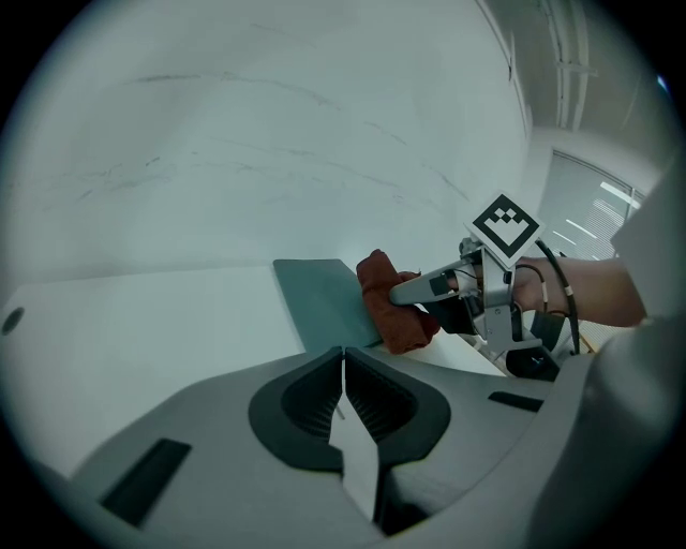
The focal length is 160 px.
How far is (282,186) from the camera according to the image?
0.249m

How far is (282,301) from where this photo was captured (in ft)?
0.758

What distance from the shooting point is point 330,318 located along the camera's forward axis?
0.714 feet

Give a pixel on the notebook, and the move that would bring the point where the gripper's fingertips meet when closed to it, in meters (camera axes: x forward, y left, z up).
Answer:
(318, 302), offset (0.130, 0.046, 0.009)

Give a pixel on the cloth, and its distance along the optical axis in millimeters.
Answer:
(389, 310), 205 millimeters

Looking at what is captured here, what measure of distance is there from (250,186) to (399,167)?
0.333 metres

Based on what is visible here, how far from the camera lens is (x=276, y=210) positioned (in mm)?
265

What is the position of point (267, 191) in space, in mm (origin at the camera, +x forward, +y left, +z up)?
(241, 129, 139)

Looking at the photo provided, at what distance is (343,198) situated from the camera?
0.319 metres

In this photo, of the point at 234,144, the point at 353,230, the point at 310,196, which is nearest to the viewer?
the point at 234,144

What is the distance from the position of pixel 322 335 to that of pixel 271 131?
0.313 m

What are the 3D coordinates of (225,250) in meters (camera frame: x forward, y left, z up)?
(0.248, 0.210, 0.042)

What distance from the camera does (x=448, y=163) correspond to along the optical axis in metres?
0.419

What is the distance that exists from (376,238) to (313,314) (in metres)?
0.289

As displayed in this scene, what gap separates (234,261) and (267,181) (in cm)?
15.2

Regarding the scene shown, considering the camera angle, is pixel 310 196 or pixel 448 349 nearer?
pixel 448 349

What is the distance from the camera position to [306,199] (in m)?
0.283

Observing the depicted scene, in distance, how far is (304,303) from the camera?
0.757ft

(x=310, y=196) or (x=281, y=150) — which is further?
(x=310, y=196)
